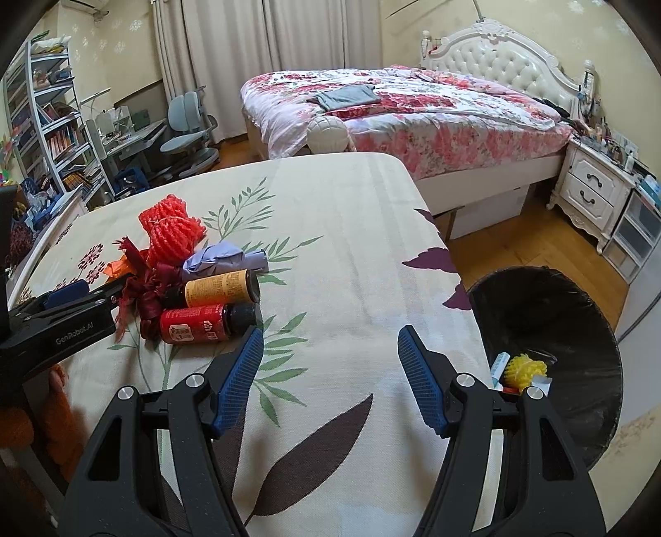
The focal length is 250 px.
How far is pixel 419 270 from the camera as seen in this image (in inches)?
7.26

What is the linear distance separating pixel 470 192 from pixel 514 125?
1.239 ft

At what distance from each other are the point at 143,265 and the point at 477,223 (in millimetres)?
1285

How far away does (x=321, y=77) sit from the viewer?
1556mm

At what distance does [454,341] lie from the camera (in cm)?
14.4

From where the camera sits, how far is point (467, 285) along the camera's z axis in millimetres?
927

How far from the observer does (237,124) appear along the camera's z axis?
2326mm

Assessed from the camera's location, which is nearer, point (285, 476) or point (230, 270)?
point (285, 476)

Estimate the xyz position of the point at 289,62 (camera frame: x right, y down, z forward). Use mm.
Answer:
(-443, -2161, 2045)

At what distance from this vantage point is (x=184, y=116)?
1769 mm

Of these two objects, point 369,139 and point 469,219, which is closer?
point 369,139

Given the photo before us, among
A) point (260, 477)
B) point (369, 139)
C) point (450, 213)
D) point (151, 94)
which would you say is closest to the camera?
point (260, 477)

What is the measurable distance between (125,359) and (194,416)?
148mm

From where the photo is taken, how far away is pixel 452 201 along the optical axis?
85.2cm

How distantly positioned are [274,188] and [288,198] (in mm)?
33

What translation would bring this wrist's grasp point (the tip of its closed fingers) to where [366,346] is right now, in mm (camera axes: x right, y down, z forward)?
(19, 11, 16)

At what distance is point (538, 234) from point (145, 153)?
3.44 m

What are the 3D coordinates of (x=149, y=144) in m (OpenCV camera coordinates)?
(-1.431, -0.962, 1.456)

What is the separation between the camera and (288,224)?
0.23 m

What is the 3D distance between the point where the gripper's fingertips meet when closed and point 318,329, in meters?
0.03

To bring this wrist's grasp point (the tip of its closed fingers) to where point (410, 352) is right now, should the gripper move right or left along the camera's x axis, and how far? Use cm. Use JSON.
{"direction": "right", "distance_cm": 3.2}

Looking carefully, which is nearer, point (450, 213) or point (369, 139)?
point (369, 139)

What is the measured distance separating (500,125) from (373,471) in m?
1.06

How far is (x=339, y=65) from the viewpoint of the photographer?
2.24m

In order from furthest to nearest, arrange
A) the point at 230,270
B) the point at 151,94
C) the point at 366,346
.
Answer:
1. the point at 151,94
2. the point at 230,270
3. the point at 366,346

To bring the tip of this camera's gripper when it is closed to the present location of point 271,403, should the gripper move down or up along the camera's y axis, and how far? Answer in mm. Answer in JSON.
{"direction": "down", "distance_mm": 39}

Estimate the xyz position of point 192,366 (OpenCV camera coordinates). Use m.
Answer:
(-0.090, 0.065, 0.138)
